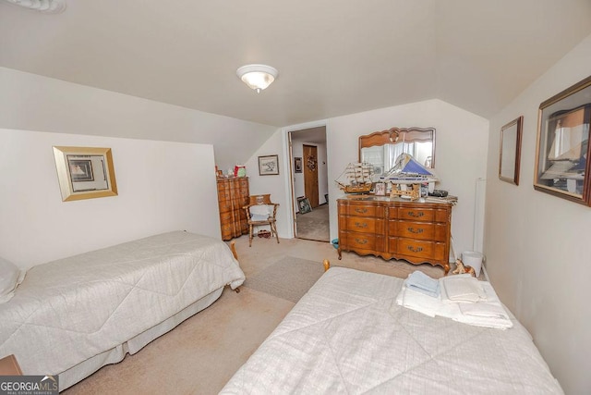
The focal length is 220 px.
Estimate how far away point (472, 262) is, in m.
2.76
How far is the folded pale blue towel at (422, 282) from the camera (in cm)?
136.5
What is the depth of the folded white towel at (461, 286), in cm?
125.0
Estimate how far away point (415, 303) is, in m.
1.24
